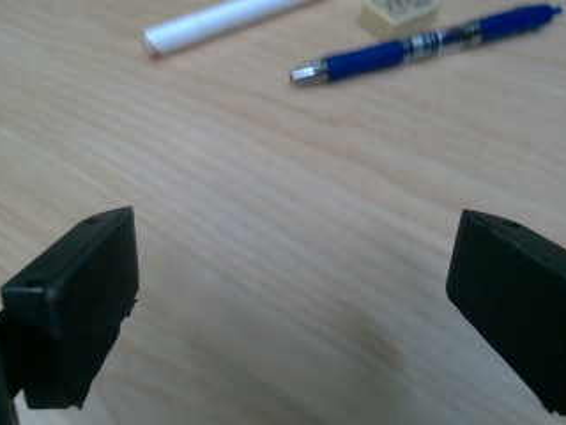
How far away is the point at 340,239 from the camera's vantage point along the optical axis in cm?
13.7

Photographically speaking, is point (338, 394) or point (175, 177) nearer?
point (338, 394)

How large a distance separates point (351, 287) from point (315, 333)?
0.064 ft

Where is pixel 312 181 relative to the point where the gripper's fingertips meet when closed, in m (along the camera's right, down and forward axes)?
(0.011, -0.018, 0.037)

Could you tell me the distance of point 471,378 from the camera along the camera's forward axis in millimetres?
116

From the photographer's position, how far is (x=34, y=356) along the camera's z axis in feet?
0.198

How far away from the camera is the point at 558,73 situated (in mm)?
191

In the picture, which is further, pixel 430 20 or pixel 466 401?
pixel 430 20

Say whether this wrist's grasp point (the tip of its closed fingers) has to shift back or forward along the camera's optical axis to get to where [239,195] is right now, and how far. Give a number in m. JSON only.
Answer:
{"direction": "forward", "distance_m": 0.032}

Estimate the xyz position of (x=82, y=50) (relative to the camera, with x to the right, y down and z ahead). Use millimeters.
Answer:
(-101, -82, 185)

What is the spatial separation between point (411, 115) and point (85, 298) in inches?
5.89

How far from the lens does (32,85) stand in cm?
17.1

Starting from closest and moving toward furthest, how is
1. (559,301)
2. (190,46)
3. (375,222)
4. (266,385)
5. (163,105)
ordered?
(559,301), (266,385), (375,222), (163,105), (190,46)

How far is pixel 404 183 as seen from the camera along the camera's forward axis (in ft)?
0.498

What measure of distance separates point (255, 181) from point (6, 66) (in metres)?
0.141

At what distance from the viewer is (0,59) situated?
180 millimetres

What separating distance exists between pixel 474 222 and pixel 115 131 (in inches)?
5.44

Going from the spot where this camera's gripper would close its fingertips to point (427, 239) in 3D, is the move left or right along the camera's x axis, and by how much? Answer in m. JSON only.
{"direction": "right", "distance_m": 0.050}

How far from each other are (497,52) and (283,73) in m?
0.108

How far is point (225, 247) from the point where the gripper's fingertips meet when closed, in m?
0.030

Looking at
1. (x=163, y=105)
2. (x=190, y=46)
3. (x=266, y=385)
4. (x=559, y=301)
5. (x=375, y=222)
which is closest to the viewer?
(x=559, y=301)

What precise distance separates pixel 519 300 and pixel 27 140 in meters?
0.177

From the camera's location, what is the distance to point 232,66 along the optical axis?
18.4 cm

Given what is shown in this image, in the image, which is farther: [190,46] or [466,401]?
[190,46]

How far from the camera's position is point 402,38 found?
7.25 inches

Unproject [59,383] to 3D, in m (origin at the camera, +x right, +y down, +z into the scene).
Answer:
(-0.038, 0.029, 0.062)

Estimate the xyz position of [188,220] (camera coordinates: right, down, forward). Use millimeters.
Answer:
(-35, 3, 138)
